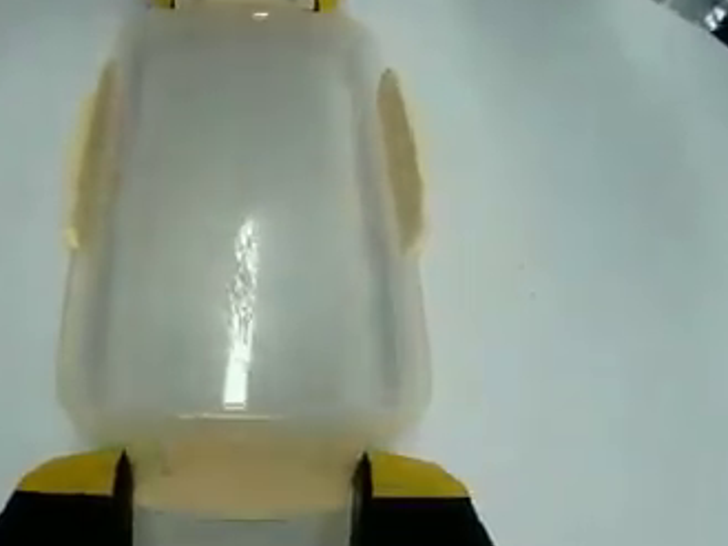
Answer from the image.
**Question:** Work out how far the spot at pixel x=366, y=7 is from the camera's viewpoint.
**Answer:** Depth: 223 mm.

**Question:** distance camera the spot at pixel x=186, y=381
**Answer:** That's 121 mm.

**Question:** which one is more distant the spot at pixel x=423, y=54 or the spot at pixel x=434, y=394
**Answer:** The spot at pixel x=423, y=54 is farther.

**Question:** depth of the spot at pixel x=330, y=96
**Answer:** 176 mm, roughly.

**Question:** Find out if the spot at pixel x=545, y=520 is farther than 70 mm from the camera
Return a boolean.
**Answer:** True

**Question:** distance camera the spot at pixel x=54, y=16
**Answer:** Roughly 172 mm from the viewpoint.

